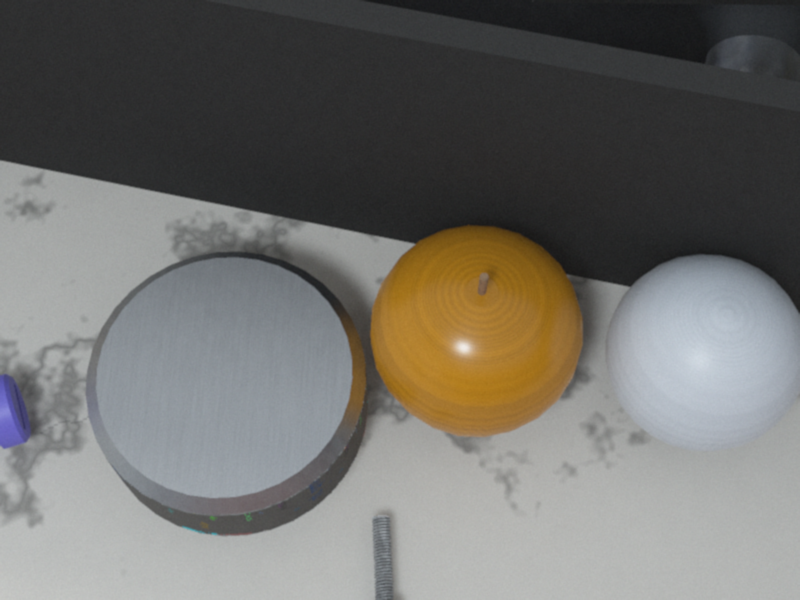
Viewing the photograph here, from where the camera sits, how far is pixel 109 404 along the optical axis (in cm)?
38.2

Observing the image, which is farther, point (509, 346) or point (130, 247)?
point (130, 247)

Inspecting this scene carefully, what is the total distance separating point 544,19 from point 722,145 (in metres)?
0.15

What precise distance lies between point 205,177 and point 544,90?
139 millimetres

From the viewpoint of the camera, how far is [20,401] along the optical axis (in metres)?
0.41

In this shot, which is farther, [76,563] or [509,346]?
[76,563]

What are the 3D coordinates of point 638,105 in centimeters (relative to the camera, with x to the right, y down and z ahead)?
(6.3, -5.1, 33.7)

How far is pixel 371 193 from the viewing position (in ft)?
1.36

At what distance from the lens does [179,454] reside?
37.6 centimetres

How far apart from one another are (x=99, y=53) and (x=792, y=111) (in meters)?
0.19

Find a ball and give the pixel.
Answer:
(705,352)

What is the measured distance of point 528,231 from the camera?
0.42 metres

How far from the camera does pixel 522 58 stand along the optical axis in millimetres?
330

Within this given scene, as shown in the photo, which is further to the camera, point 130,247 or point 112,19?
point 130,247

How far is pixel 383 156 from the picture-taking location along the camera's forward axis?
39.2 cm

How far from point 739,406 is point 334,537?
130 mm

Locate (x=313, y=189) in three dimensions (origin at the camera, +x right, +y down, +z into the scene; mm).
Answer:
(-28, -36, 422)

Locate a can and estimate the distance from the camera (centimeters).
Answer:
(229, 392), 38.4 centimeters

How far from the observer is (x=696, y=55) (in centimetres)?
47.0
